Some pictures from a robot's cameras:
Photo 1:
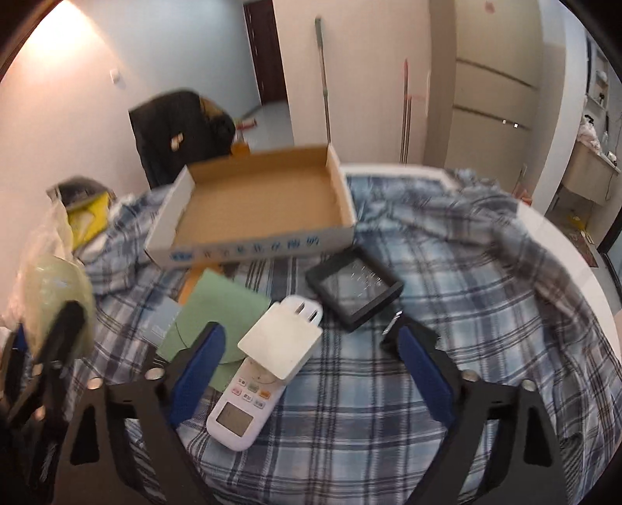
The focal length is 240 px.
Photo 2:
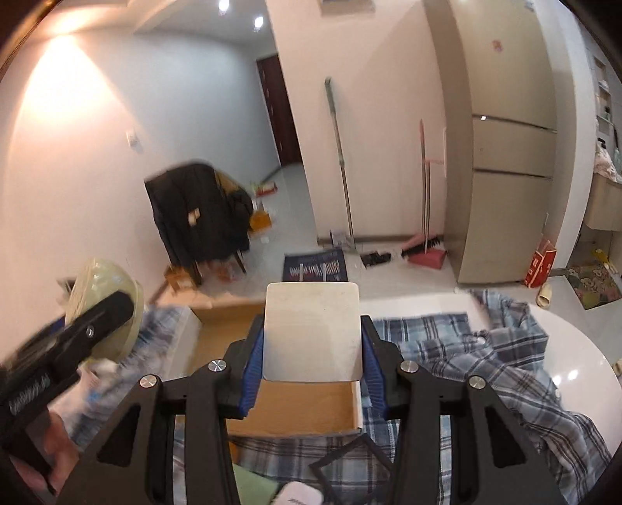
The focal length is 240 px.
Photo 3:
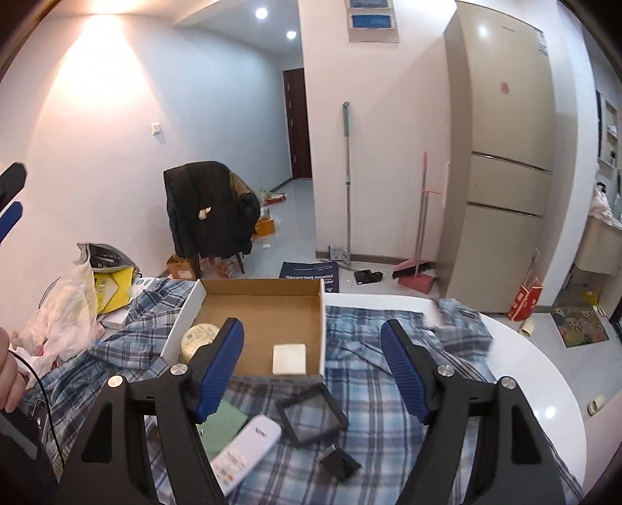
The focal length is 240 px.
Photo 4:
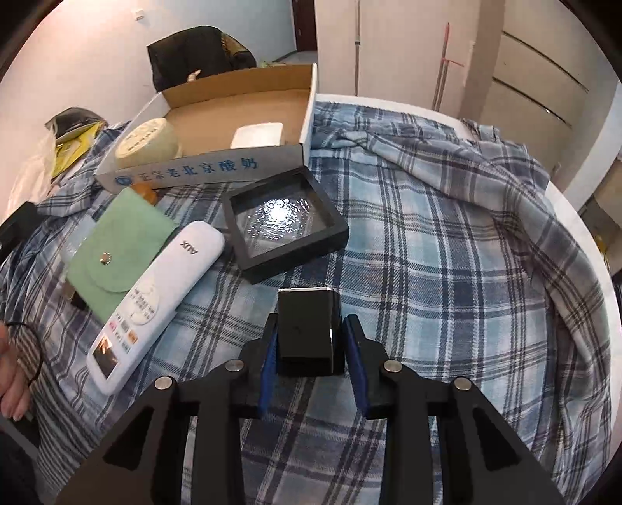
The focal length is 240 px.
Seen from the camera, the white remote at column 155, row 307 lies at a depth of 122 mm.
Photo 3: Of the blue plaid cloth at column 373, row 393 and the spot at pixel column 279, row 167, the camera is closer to the blue plaid cloth at column 373, row 393.
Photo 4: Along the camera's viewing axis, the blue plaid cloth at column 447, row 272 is 140 mm out.
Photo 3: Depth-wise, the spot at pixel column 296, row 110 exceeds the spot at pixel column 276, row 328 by 3297 mm.
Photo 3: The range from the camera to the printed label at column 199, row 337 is 305 mm.
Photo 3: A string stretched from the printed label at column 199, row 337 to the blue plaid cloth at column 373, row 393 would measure 253 mm.
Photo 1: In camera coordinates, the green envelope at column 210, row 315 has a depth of 188 mm.
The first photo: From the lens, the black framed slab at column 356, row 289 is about 226 mm away.
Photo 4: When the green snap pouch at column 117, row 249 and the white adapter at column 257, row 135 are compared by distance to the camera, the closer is the green snap pouch.
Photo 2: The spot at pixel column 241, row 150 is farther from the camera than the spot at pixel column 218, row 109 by 561 mm.
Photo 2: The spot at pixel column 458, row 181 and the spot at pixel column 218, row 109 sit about 2727 mm from each other.
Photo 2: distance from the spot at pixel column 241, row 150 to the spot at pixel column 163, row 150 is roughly 1399 mm
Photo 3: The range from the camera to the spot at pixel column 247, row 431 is 219 mm.
